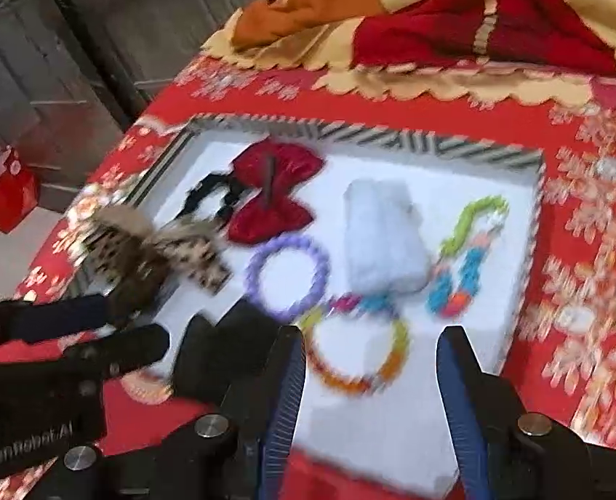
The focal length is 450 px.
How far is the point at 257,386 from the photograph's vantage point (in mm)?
98

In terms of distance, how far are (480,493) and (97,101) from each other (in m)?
1.429

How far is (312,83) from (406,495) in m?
0.401

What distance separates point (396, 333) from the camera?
0.268 meters

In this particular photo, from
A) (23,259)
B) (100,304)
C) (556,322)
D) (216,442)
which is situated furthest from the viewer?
(23,259)

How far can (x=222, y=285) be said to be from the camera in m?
0.338

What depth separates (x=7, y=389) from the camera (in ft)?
0.363

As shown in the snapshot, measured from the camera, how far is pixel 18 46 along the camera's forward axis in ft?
3.958

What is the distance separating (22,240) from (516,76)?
2.460 meters

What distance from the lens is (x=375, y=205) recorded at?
0.280 m

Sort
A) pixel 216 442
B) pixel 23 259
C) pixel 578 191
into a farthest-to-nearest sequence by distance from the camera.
pixel 23 259, pixel 578 191, pixel 216 442

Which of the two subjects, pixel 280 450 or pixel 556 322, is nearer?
pixel 280 450

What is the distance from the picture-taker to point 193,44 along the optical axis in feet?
3.186

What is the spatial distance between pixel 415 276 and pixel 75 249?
1.167ft

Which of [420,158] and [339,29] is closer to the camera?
[420,158]

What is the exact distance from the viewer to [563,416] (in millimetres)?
207

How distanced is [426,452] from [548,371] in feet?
0.275

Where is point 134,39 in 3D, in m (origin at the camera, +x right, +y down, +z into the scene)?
(-0.472, -0.540, 1.028)

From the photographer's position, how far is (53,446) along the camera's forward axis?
0.112m

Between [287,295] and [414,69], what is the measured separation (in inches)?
10.52

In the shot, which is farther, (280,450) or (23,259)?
(23,259)

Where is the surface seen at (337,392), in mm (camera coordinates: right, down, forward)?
(16, 86, 261)

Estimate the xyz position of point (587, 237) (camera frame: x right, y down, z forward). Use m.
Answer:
(0.188, -0.007, 0.261)
